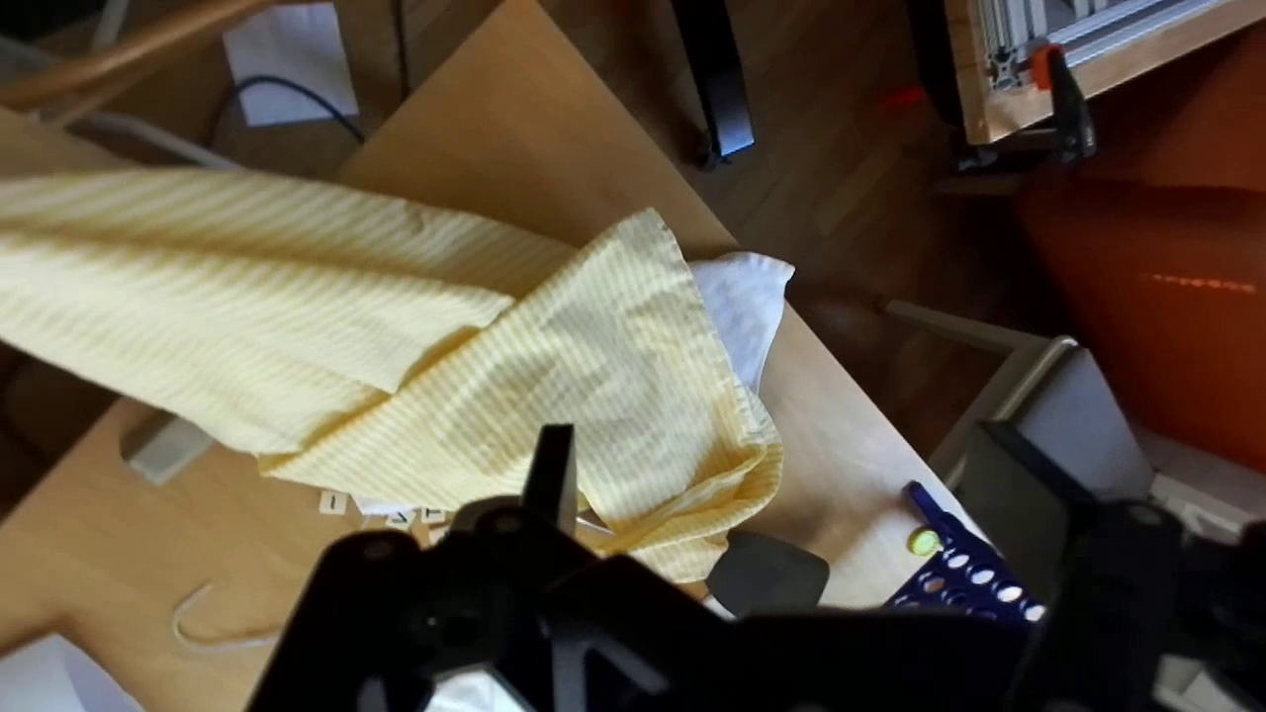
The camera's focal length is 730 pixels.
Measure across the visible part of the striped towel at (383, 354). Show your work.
True size ≈ 19.8 cm
Edge pixels: (349, 491), (421, 205)
Size in pixels = √((421 - 349)² + (491 - 205)²) = 295 px
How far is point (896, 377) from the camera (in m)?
1.66
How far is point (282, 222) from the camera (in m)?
0.40
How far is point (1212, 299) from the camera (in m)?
1.09
